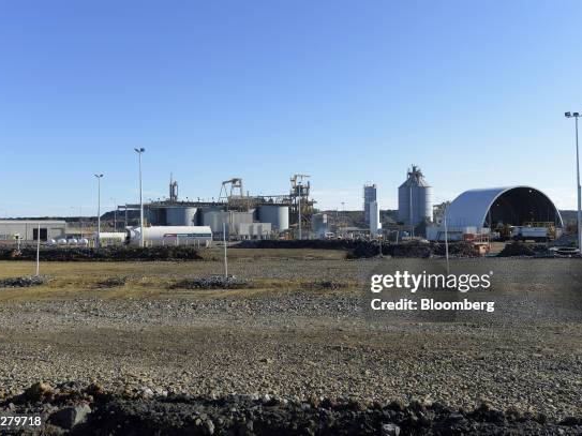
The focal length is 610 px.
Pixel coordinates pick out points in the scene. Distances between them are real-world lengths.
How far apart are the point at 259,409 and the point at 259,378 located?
2.84m

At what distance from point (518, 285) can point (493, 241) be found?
5192 cm

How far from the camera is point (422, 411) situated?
22.6 ft

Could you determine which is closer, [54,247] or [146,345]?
[146,345]

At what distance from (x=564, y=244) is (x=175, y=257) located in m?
33.6

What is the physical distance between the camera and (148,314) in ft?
59.2

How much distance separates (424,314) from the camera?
15.1 meters

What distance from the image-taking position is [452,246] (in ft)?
161

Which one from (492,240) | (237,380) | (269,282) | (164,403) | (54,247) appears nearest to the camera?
(164,403)

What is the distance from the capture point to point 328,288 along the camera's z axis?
22.7 m

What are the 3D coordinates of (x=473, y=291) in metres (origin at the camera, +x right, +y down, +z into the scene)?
(5.05, 2.05, 16.79)

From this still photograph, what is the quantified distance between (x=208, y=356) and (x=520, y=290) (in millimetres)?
12621

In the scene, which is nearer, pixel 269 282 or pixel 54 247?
pixel 269 282

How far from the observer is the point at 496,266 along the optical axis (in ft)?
101

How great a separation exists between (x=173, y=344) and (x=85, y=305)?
28.0ft

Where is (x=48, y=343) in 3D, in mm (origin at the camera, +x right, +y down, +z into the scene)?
(-5369, 2782, 13557)

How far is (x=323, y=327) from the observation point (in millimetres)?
14897

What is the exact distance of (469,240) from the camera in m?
57.8

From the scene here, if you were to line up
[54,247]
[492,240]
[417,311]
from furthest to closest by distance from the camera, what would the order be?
1. [492,240]
2. [54,247]
3. [417,311]

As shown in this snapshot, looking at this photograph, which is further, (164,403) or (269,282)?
(269,282)

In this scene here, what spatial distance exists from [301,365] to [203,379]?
1.81 meters

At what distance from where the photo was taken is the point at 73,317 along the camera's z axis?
58.3ft

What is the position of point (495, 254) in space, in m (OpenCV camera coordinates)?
(16.05, 2.86, 47.48)
